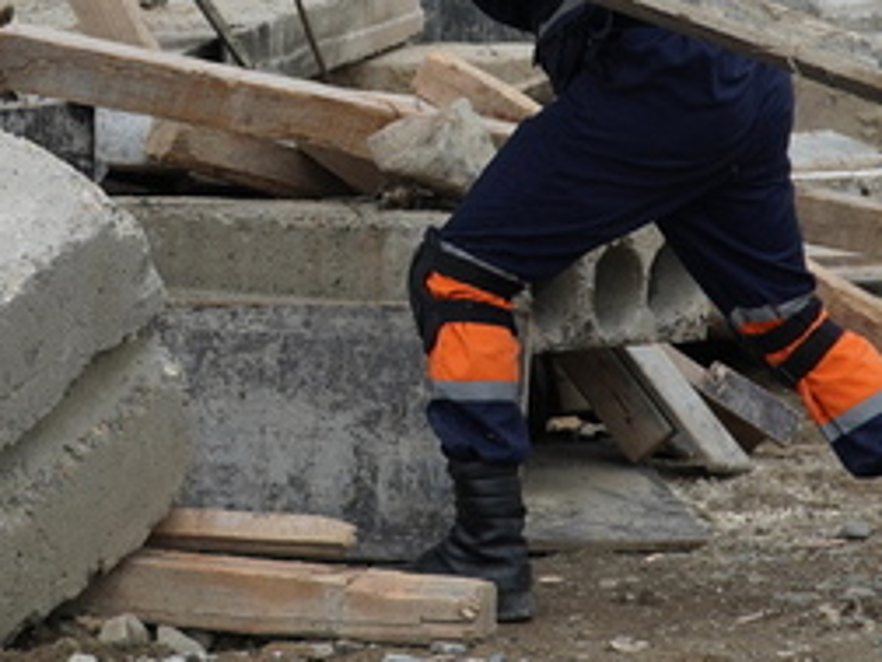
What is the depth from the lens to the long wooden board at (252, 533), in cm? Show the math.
Edges: (154, 527), (358, 541)
True size across the line of sight ≈ 35.4 cm
Size in the image = √((358 − 154)² + (541 − 527)²) = 204 px
Focal length ≈ 3080 px
Depth = focal length × true size ÷ size in the image = 3080 × 35.4 ÷ 204 = 534.5 cm
